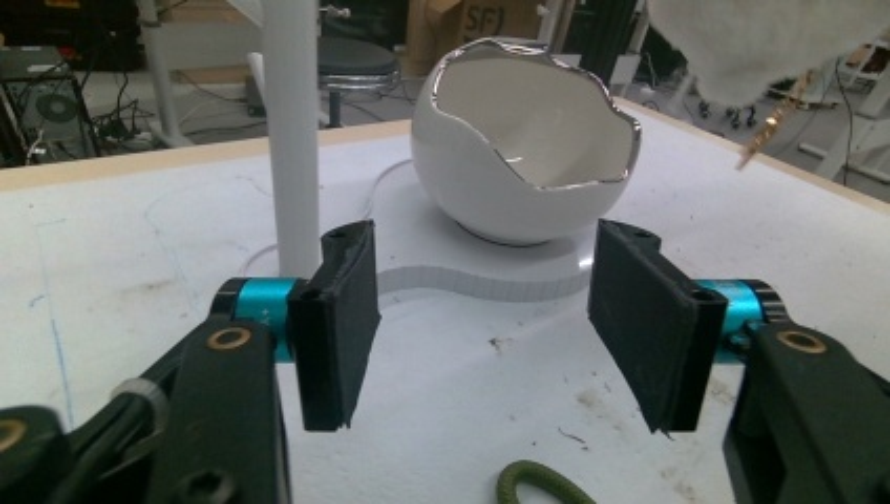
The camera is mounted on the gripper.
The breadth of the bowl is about one hundred twenty-four millimetres.
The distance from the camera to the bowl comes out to three hundred thirty millimetres.
